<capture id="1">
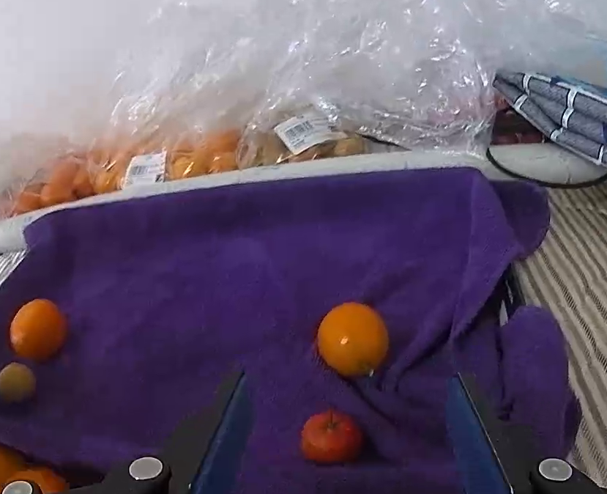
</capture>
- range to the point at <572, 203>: 29.1 cm
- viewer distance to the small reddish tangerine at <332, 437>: 16.0 cm
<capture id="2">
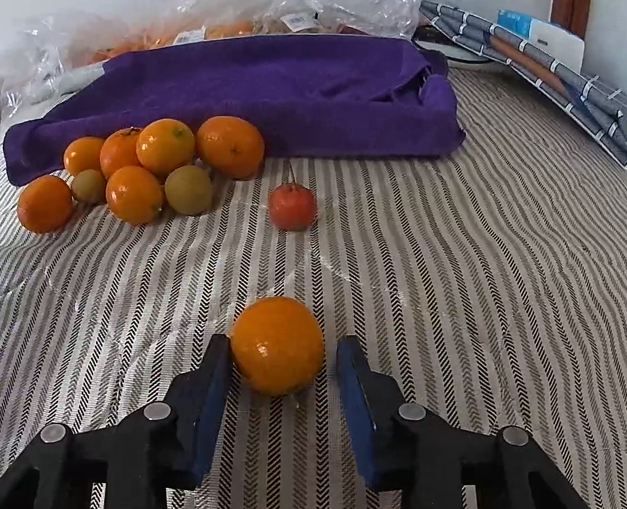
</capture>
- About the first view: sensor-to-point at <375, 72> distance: 36.1 cm
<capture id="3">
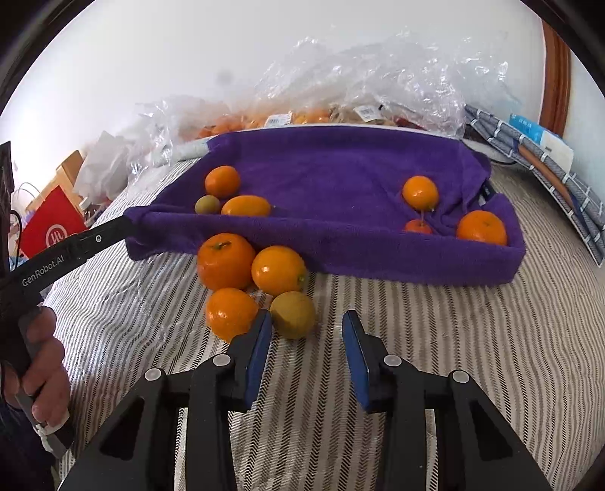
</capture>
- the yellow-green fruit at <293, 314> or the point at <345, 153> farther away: the point at <345, 153>
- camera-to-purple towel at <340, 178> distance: 24.2 cm
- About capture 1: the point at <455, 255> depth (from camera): 25.2 cm
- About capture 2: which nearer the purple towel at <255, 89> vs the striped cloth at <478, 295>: the striped cloth
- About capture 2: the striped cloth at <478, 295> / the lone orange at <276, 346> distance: 9.6 cm
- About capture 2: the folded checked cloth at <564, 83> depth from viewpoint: 26.3 cm
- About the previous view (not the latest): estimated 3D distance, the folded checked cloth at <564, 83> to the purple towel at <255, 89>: 31.7 cm
